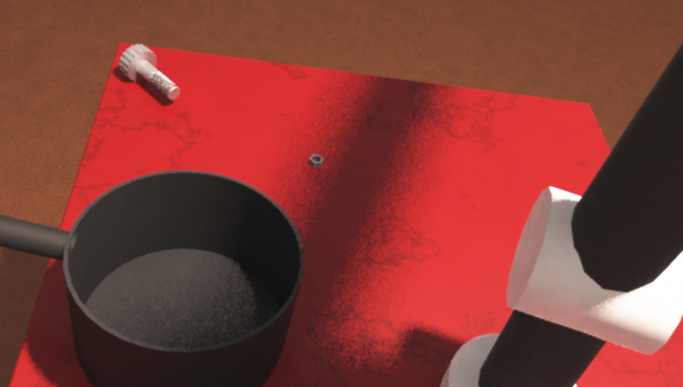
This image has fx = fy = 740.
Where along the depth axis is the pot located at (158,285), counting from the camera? 62.7 cm
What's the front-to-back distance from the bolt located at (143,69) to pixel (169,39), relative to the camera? 124.8 cm
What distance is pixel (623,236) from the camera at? 40.4 cm
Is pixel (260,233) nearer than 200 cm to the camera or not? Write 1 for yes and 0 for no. 1
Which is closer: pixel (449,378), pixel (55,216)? Pixel (449,378)
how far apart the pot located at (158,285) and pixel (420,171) 31.0 cm
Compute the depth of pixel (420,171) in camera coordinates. 79.8 cm
